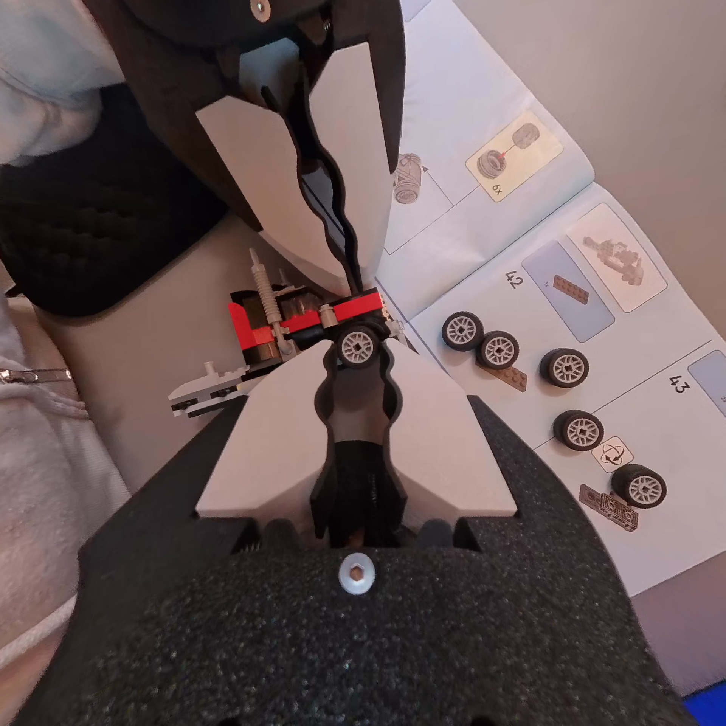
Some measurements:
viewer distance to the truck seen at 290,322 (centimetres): 15.1
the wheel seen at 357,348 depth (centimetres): 14.5
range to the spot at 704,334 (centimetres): 15.5
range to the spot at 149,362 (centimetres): 21.2
